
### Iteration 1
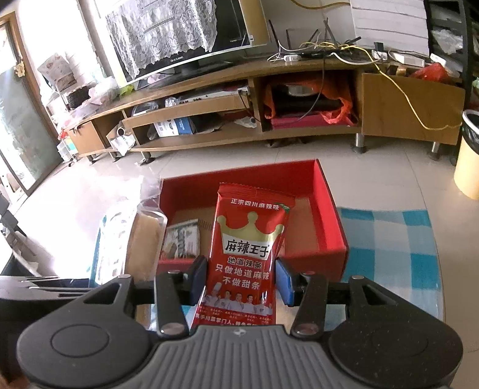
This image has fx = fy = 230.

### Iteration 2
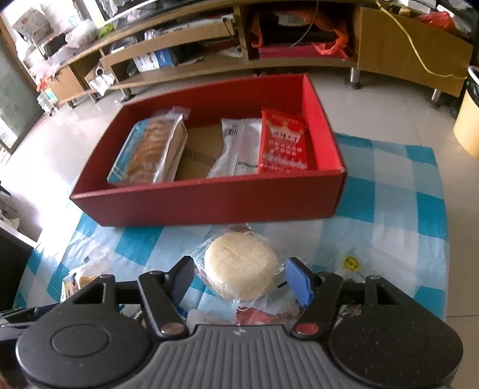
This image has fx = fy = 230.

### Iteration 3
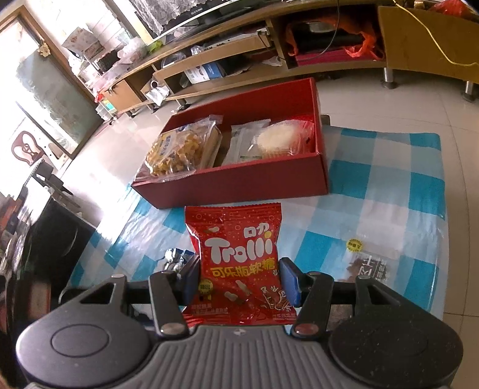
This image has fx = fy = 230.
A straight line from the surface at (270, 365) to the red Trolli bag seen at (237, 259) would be 9.0 cm long.
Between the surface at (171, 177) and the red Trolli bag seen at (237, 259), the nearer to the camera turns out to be the red Trolli bag seen at (237, 259).
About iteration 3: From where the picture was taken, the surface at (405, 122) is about 57.8 cm away.
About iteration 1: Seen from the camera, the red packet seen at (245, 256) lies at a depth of 14.2 cm.
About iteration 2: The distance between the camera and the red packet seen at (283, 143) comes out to 26.0 cm.
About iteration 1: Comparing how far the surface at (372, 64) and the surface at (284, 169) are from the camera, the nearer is the surface at (284, 169).
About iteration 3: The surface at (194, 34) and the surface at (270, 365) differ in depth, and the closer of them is the surface at (270, 365).
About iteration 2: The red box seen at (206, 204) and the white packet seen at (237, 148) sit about 8.5 cm from each other.
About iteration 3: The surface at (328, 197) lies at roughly 26.0 cm from the camera.
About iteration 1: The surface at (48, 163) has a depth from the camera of 197.8 cm.
